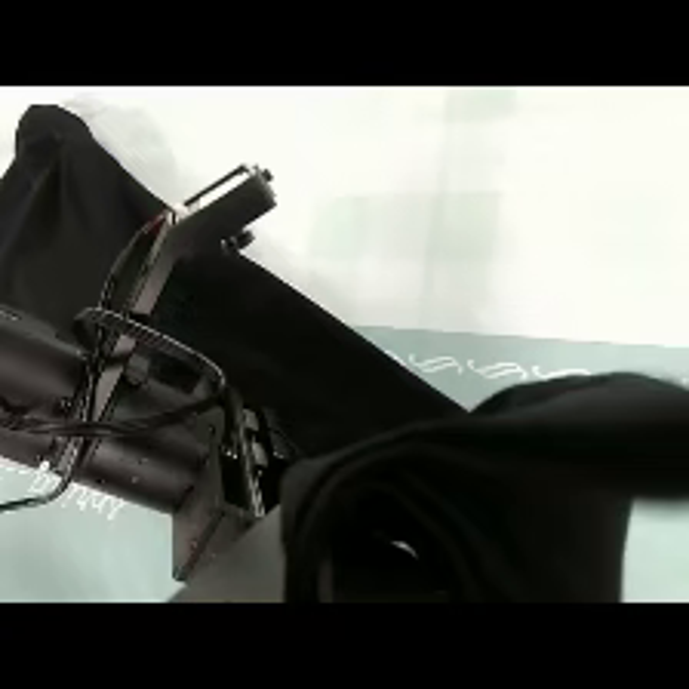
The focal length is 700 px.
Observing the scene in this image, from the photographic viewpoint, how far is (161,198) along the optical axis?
506 mm

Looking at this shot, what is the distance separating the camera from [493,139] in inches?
15.56

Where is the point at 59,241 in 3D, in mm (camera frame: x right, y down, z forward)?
(-181, -107, 533)

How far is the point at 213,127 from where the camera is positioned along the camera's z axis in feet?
1.597

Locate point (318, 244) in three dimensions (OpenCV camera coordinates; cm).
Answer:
(1.2, -8.7, 44.5)

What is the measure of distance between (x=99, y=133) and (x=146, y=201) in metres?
0.080

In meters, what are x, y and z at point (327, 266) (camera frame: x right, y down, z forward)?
(0.018, -0.073, 0.441)

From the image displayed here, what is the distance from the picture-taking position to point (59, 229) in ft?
1.771

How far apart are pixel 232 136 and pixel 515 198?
0.199 m

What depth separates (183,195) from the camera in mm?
497

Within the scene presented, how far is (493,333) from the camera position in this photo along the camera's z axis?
1.283 feet

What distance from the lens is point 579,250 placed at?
0.371 meters

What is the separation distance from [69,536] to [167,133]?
308 millimetres

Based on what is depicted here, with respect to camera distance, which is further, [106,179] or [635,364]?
[106,179]

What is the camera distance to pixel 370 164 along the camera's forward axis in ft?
1.411

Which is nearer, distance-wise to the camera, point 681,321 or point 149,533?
point 681,321

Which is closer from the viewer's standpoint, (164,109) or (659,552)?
(659,552)

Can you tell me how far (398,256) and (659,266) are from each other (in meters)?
0.139

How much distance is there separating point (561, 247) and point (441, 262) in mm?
66

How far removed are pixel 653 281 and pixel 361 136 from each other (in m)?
0.189

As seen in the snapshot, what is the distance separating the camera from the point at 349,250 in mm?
435
